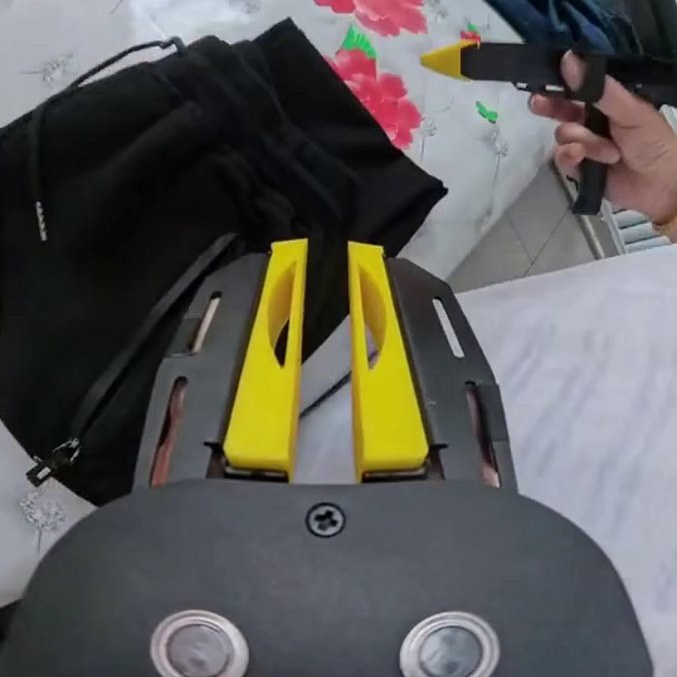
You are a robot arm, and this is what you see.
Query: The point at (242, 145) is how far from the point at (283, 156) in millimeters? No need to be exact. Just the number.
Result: 35
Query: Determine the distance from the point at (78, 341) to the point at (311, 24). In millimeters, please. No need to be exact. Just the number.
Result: 386
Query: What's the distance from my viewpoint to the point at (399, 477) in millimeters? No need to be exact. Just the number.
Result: 71
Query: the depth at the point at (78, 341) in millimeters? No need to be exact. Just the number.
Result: 204
